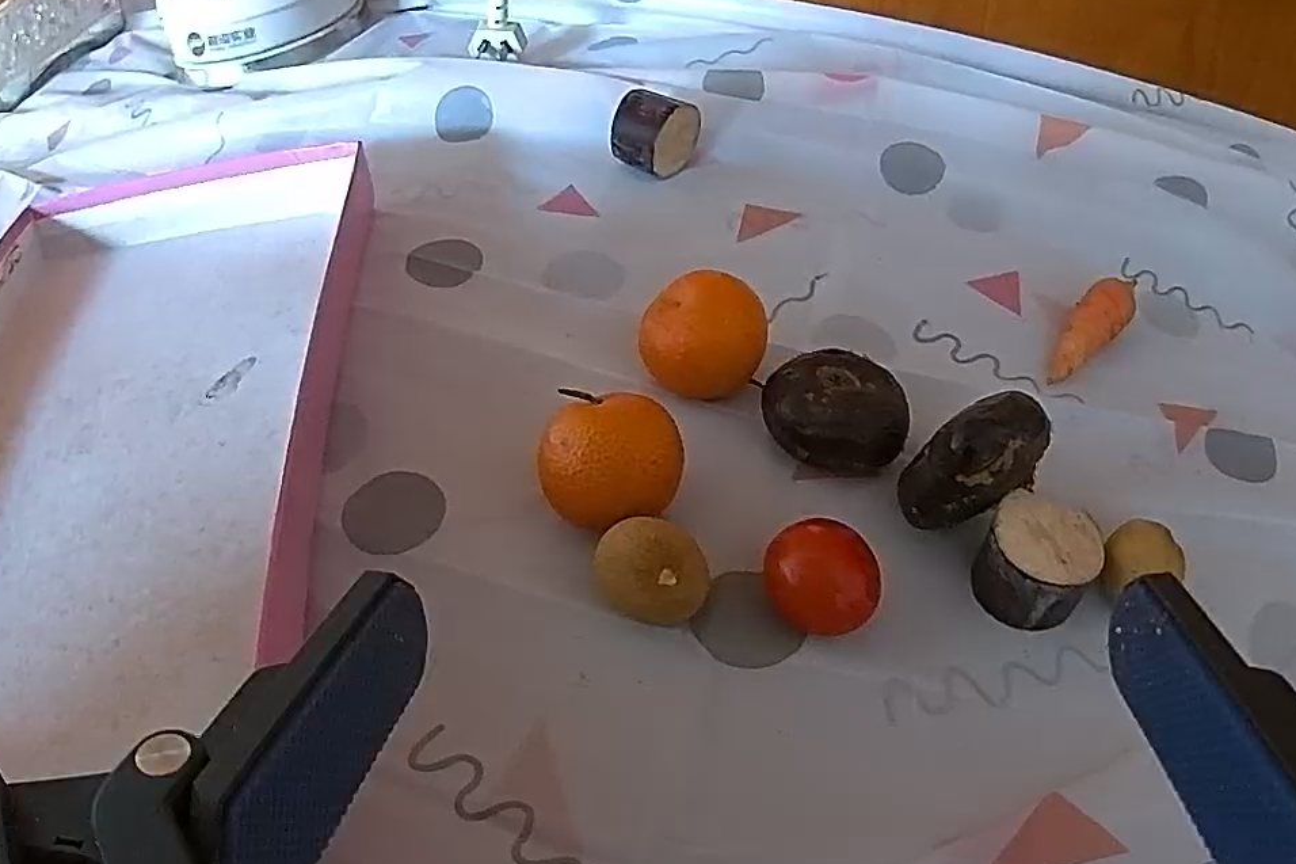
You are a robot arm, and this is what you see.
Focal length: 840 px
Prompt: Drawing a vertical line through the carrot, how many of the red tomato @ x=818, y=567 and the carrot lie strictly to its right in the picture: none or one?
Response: none

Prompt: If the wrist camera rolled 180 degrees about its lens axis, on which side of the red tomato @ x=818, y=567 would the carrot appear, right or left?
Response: left

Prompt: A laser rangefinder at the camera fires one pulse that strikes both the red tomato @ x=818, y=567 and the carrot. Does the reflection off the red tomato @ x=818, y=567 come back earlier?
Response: yes

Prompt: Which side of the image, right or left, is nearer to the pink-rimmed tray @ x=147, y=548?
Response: left

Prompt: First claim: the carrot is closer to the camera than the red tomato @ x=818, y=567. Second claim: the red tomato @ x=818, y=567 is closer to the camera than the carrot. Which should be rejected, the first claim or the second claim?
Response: the first claim

